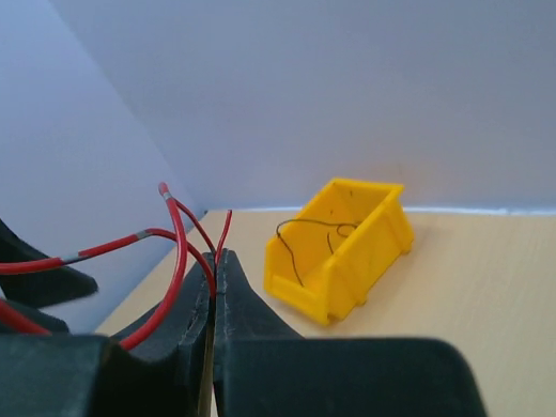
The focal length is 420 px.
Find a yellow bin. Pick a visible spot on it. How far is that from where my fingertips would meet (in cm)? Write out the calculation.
Where the fingertips would meet: at (219, 262), depth: about 14.9 cm
Yellow bin: at (337, 265), depth: about 44.2 cm
Forward = object depth - fingertip depth = 44.2 - 14.9 = 29.3 cm
Right of the fingertips: about 11.3 cm
Down from the fingertips: about 4.2 cm
Distance = sqrt(forward^2 + right^2 + down^2) = sqrt(29.3^2 + 11.3^2 + 4.2^2) = 31.7 cm
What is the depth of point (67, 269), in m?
0.343
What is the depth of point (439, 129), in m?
0.467
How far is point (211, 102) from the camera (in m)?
0.682
